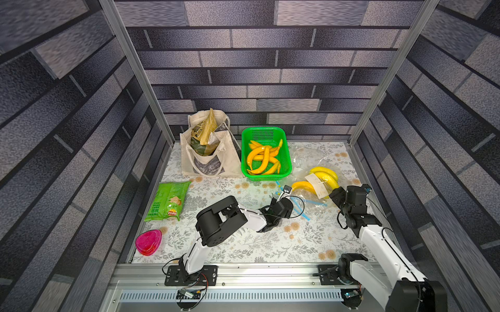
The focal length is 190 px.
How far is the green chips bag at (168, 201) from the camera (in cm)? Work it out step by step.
Edges: (153, 197), (182, 205)
True size ≈ 14.7 cm
Apparent size = sqrt((182 - 153)^2 + (205 - 197)^2) = 30 px
Distance = focal length * true size / apparent size = 190 * 14.7 / 30 = 93.1 cm
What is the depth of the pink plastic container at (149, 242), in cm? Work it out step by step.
Edges: (149, 229), (149, 255)
True size ≈ 9.9 cm
Apparent size = 255 - 229 = 26 px
Distance = focal length * true size / apparent size = 190 * 9.9 / 26 = 72.3 cm
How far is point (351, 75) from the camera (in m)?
0.946
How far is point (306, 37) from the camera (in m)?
0.820
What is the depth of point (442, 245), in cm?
67.4
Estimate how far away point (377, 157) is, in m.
1.021
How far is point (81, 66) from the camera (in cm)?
60.6
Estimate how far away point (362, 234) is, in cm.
58.0
